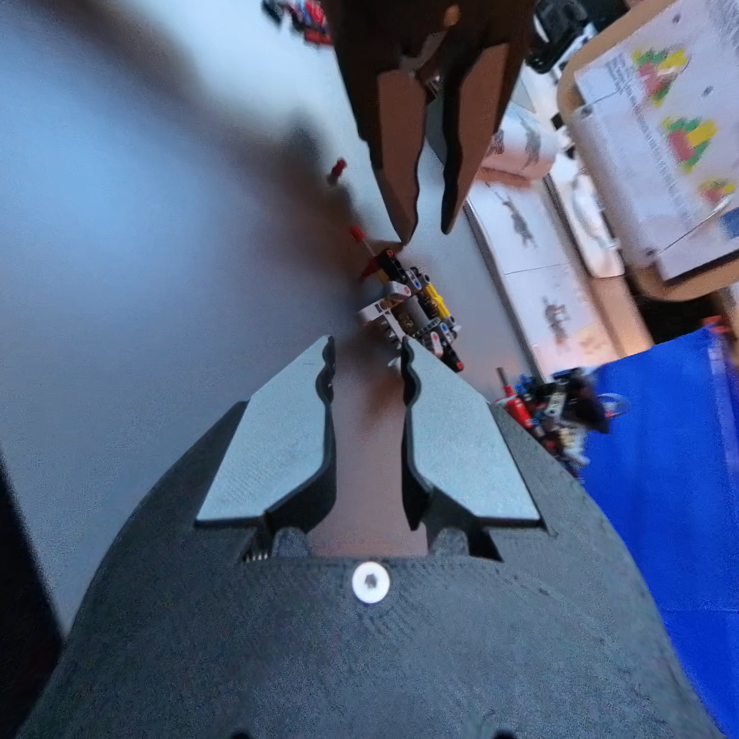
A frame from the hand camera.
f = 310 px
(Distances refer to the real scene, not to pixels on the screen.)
Determine the distance from the spot at pixel column 245, row 113 to the spot at pixel column 136, row 233. Answer: Approximately 109 millimetres.
Say how far the spot at pixel column 191, row 0 is from the spot at pixel column 582, row 193. Answer: The distance is about 585 millimetres.
How far is the spot at pixel column 582, row 193 from me, looking through this camera? Answer: The camera is 526 millimetres from the spot at pixel column 582, row 193.
Give the depth of the spot at pixel column 14, row 274 relative to the camera. Answer: 109 millimetres or so.
